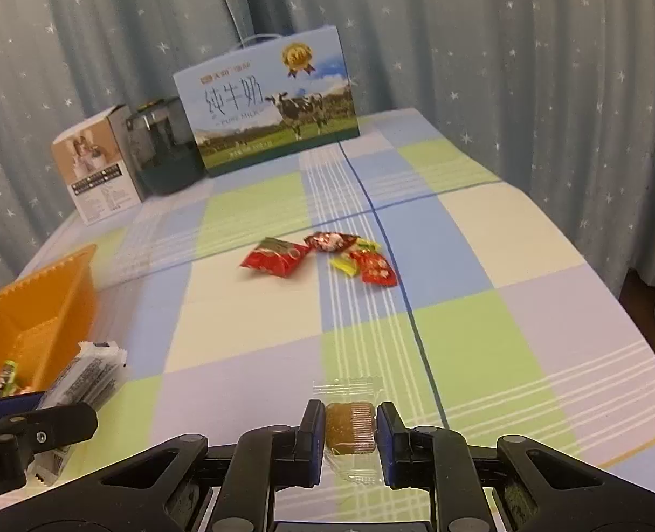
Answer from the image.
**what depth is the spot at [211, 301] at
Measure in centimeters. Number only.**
40.2

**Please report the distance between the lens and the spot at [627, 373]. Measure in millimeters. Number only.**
219

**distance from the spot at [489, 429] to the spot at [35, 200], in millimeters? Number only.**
1161

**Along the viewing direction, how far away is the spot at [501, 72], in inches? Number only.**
31.5

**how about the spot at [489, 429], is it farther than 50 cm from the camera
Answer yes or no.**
no

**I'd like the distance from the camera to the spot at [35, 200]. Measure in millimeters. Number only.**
888

